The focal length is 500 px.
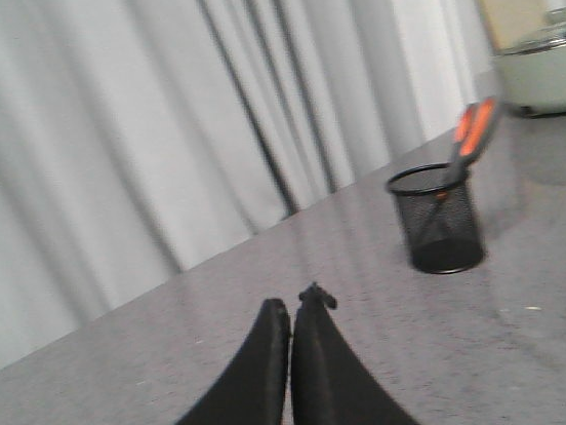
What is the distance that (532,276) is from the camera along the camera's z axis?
482mm

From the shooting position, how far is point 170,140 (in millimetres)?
694

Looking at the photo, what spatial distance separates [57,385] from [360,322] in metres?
0.315

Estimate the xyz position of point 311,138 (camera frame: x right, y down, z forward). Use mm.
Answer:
(50, -133, 894)

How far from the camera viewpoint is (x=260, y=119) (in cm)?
82.1

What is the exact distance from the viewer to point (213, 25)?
2.516ft

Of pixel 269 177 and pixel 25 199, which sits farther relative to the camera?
pixel 269 177

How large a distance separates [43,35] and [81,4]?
0.194ft

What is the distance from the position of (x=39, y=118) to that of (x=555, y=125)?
848 millimetres

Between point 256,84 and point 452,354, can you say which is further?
point 256,84

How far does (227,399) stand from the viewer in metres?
0.074

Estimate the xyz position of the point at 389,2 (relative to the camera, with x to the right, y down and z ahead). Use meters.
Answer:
(0.209, -0.414, 0.983)

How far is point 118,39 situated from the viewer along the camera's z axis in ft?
2.118

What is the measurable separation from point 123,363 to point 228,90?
0.433m

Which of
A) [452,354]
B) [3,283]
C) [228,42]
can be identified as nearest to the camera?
[452,354]

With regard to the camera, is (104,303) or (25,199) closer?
(25,199)

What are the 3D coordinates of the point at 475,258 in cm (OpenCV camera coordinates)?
(20.1, 4.7, 52.9)

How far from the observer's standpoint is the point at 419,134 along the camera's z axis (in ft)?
3.537

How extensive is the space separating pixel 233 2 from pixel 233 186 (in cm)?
28.3

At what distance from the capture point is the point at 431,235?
0.525 metres

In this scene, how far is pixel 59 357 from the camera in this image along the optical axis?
0.588m

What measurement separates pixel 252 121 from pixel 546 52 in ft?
1.872

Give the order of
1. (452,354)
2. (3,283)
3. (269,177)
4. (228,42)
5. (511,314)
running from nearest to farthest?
(452,354)
(511,314)
(3,283)
(228,42)
(269,177)
